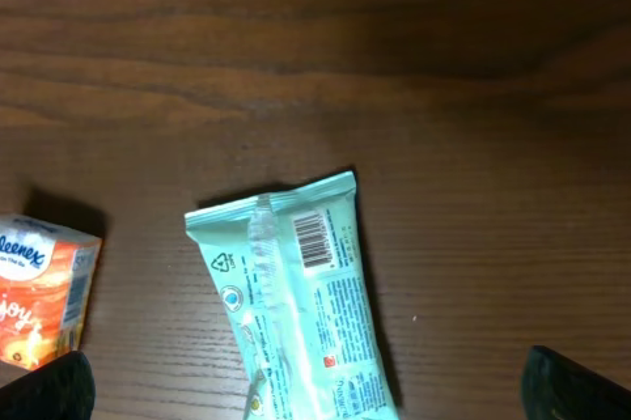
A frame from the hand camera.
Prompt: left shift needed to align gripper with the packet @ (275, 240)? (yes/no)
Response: yes

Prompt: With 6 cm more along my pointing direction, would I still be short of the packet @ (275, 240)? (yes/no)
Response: yes

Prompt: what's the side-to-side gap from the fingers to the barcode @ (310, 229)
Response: 0.5 cm to the right

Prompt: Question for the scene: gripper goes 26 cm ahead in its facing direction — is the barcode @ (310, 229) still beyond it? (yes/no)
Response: no

